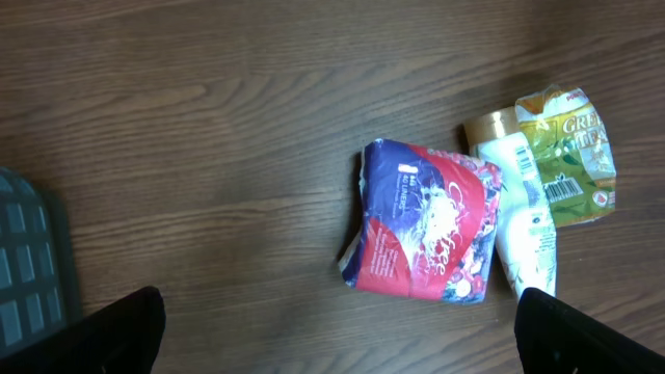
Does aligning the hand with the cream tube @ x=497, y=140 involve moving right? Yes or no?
yes
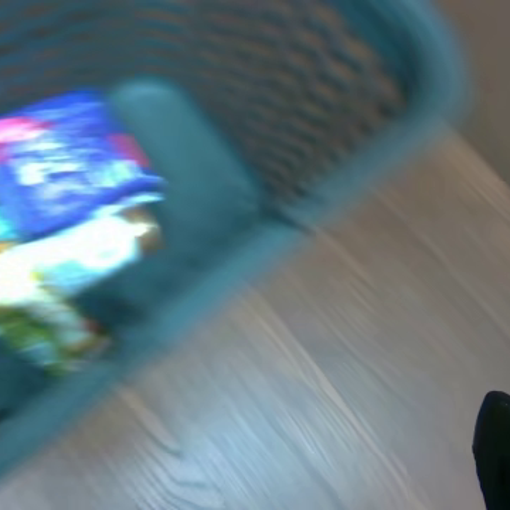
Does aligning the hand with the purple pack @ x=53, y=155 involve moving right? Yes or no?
no
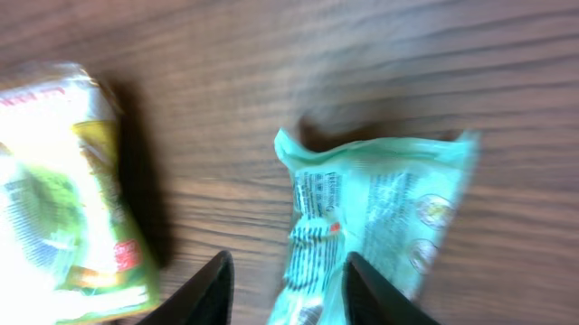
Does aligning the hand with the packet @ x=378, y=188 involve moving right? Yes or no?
yes
